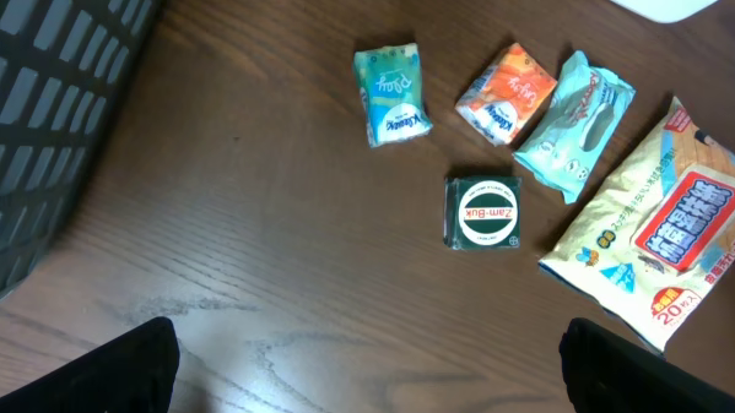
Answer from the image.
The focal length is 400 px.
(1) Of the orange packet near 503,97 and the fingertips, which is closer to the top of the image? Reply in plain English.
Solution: The orange packet near 503,97 is nearer the top of the image than the fingertips.
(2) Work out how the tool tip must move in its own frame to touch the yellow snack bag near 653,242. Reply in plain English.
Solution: Go 250 millimetres to the right, 111 millimetres down and 224 millimetres forward.
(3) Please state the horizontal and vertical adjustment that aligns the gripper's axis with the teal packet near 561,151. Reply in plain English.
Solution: The in-plane displacement from the gripper axis to the teal packet near 561,151 amounts to 167 millimetres to the right and 38 millimetres down.
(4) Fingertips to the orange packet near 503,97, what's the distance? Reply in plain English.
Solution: I'd put it at 288 millimetres.
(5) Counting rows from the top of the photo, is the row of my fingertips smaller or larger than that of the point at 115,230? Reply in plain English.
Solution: The row number is larger for the fingertips.
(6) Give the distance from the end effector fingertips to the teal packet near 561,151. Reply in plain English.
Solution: I'd put it at 306 millimetres.
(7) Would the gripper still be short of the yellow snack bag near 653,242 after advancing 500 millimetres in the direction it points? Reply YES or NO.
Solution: NO
